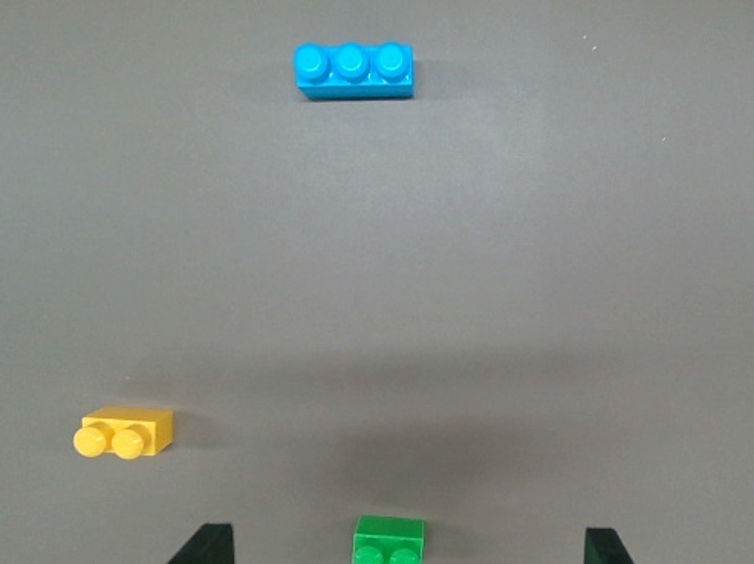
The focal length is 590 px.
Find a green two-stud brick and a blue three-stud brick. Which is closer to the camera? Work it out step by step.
Green two-stud brick: pixel (390, 546), depth ≈ 52.8 cm
Blue three-stud brick: pixel (354, 69), depth ≈ 46.1 cm
Comparison: 46.1 < 52.8
Answer: blue three-stud brick
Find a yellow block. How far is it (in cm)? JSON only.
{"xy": [124, 433], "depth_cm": 49.4}
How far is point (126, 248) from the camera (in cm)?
52.3
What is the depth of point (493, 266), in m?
0.537
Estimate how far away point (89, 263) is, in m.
0.524
